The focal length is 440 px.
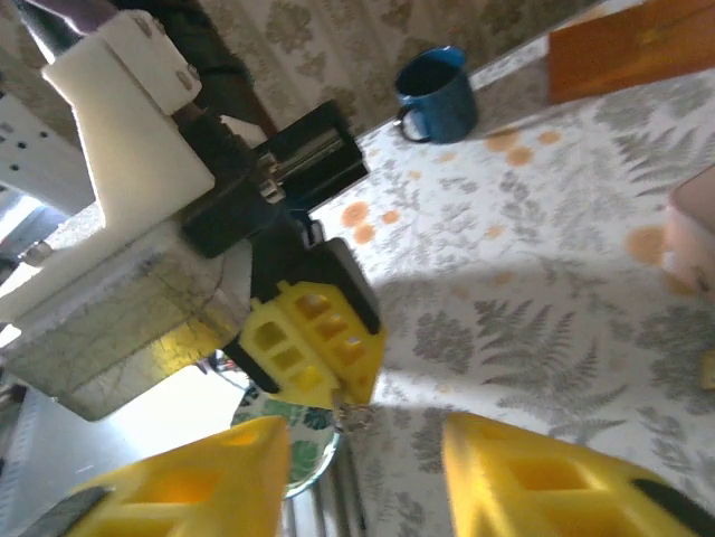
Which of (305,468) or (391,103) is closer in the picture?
(305,468)

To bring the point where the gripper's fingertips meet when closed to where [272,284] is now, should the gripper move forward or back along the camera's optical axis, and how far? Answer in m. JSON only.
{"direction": "forward", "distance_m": 0.050}

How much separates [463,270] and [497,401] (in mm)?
140

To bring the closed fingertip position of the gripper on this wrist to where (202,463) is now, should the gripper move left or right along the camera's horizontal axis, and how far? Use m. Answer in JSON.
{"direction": "left", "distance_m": 0.027}

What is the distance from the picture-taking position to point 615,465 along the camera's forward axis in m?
0.066

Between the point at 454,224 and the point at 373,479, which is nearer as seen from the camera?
the point at 373,479

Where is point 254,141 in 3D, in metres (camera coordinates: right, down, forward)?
(-0.035, -0.042, 0.144)

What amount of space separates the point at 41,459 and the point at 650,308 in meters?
0.756

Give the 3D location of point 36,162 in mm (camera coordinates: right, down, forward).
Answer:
(-257, -83, 342)

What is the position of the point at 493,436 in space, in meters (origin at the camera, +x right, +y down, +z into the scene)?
(0.024, 0.030, 0.078)

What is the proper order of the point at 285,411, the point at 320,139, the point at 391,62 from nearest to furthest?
1. the point at 320,139
2. the point at 285,411
3. the point at 391,62

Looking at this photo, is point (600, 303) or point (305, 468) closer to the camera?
point (600, 303)

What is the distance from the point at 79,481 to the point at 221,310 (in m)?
0.621

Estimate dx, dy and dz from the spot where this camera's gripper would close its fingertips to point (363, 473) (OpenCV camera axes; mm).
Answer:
(1, 149, 297)

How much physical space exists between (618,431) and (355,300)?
0.925ft

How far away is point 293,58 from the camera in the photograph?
2.059ft

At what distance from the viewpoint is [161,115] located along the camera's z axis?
3.00 inches

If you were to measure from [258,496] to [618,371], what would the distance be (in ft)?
1.164

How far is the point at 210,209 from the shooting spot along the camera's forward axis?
7.9 centimetres

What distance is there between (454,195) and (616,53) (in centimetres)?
24.4

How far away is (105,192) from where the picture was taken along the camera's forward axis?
0.076m

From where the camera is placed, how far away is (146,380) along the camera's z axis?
3.38 inches

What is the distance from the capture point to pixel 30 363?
0.079 m

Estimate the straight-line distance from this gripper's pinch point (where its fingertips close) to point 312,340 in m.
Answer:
0.064

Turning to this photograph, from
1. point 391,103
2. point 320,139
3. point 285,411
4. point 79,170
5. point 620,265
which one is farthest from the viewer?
point 391,103

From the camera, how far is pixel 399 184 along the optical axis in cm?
56.7

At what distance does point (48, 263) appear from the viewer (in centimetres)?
7.6
